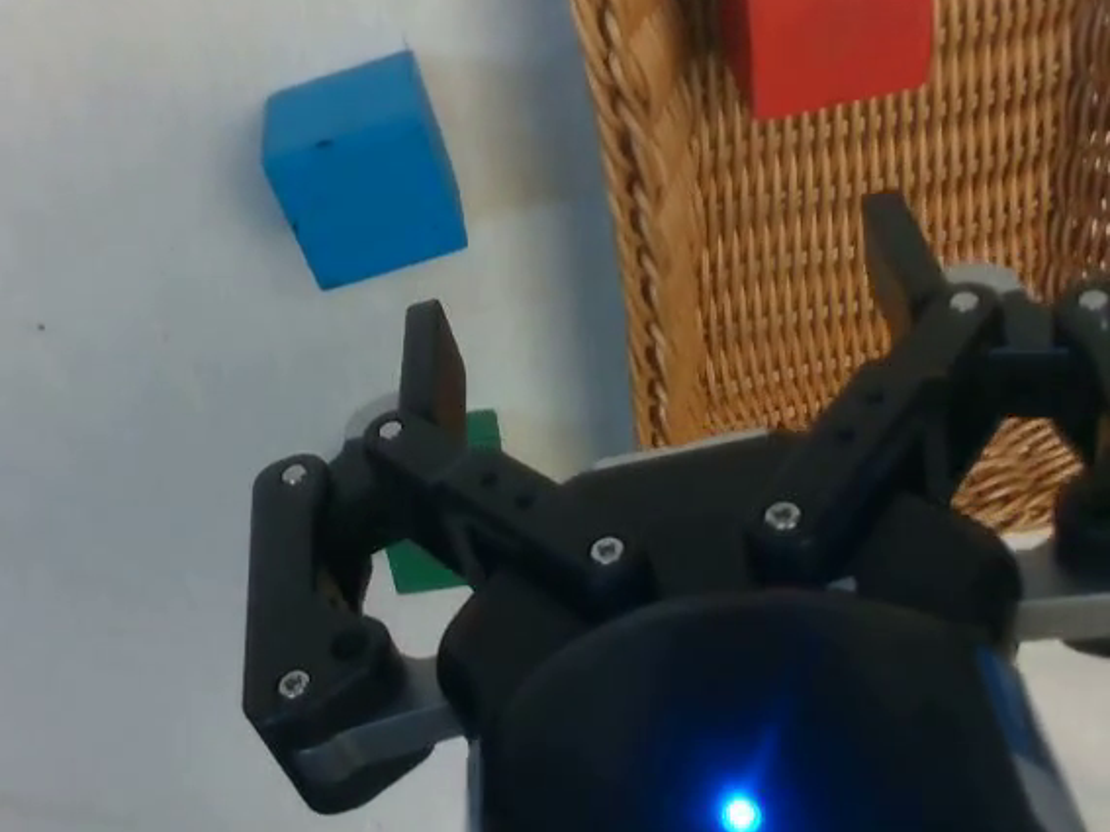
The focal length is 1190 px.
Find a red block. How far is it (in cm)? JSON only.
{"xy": [829, 22], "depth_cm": 31.9}
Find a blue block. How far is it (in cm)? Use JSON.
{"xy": [355, 157], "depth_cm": 35.2}
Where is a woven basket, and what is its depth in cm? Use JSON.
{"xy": [750, 314], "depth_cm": 44.6}
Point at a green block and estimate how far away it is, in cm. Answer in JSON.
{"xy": [416, 570], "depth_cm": 46.2}
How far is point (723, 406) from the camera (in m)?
0.473
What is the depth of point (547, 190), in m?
0.419
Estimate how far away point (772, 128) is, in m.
0.394
